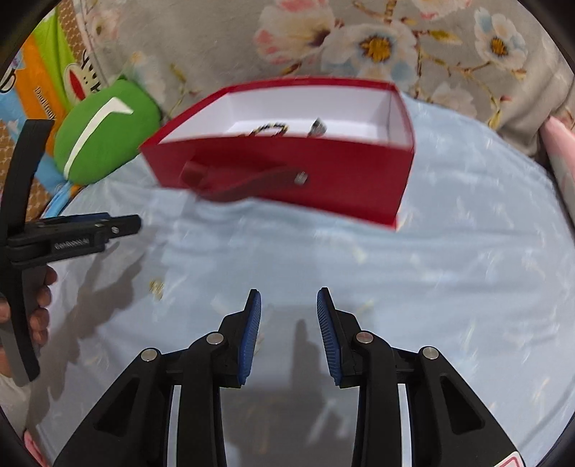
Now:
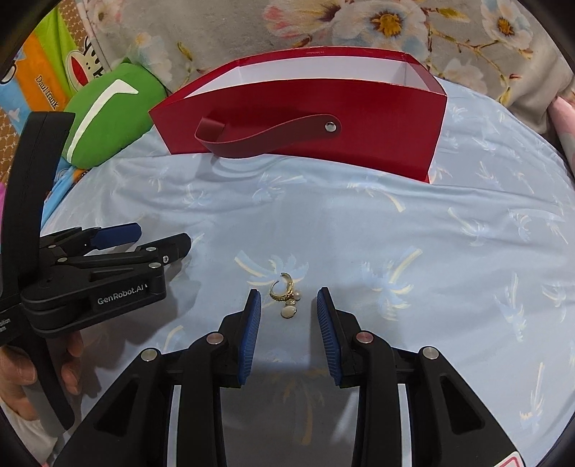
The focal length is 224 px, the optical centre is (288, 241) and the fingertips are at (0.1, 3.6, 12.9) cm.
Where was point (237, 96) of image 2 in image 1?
[217, 145]
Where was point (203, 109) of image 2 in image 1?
[187, 152]
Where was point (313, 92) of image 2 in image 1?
[287, 148]
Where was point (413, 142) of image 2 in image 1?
[381, 192]
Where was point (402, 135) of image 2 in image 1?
[370, 186]
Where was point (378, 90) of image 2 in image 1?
[348, 147]
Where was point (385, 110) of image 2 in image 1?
[353, 164]
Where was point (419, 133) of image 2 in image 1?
[386, 185]
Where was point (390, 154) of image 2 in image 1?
[359, 201]
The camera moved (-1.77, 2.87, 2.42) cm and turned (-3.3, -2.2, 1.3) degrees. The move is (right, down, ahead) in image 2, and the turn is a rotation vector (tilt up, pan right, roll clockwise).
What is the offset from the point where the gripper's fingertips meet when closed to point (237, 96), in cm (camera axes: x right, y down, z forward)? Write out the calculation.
In image 1: (217, 145)
Lens distortion: too large to triangulate
Depth by eye ≈ 17.1 cm
Right of the camera ≈ -4.7 cm
Down from the camera ≈ -13.4 cm
Offset = (right, down, depth) - fingertips = (-4.7, -13.4, 17.1) - (0.1, 3.6, 12.9) = (-4.8, -17.0, 4.2) cm
Between the fingers? no
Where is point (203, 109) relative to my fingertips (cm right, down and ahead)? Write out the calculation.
In image 1: (187, 152)
Lens distortion: too large to triangulate
Depth by eye ≈ 19.1 cm
Right of the camera ≈ -8.9 cm
Down from the camera ≈ -13.9 cm
Offset = (right, down, depth) - fingertips = (-8.9, -13.9, 19.1) - (0.1, 3.6, 12.9) = (-9.0, -17.5, 6.2) cm
Between the fingers? no
